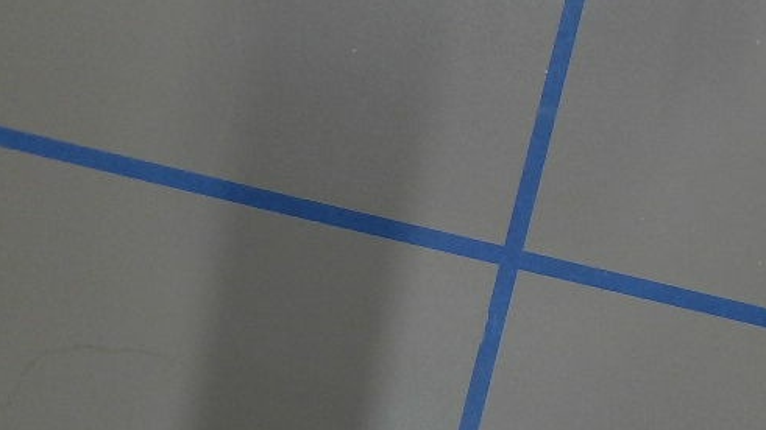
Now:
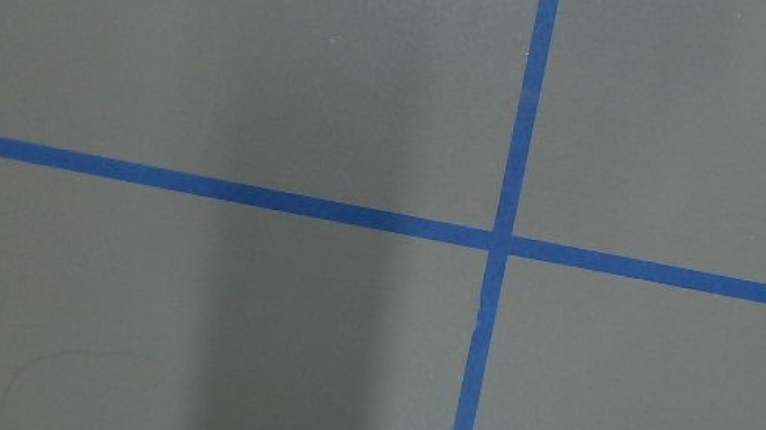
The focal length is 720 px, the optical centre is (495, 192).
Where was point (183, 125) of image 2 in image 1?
[203, 127]
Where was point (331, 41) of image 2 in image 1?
[353, 50]
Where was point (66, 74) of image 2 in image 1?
[89, 71]
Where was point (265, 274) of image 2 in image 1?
[278, 278]
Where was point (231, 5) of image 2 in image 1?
[255, 10]
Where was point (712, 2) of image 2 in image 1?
[731, 28]
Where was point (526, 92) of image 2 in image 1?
[543, 110]
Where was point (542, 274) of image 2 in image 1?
[550, 291]
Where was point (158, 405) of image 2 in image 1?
[167, 402]
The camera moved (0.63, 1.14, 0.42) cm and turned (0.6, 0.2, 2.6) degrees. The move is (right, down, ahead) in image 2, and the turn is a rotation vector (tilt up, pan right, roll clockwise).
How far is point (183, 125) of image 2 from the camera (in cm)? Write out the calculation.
Same point in image 1: (203, 127)
Lens distortion: small
Corrected for the turn = (203, 127) rotated by (-0.6, -0.2, -2.6) degrees = (198, 148)
Disparity in y = 148 - 125 = 23 px
Pixels from centre = 148 - 192 = -44 px
Depth = (focal length * move down - pixels from centre * move ahead) / disparity = (720 * 1.14 - (-44) * 0.42) / 23 = (820.8 - (-18.48)) / 23 = 839.28 / 23 = 36.5 cm
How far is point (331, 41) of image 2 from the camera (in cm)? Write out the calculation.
Same point in image 1: (353, 50)
Lens distortion: small
Corrected for the turn = (353, 50) rotated by (-0.6, -0.2, -2.6) degrees = (345, 64)
Disparity in y = 64 - 41 = 23 px
Pixels from centre = 64 - 192 = -128 px
Depth = (focal length * move down - pixels from centre * move ahead) / disparity = (720 * 1.14 - (-128) * 0.42) / 23 = (820.8 - (-53.76)) / 23 = 874.56 / 23 = 38.0 cm
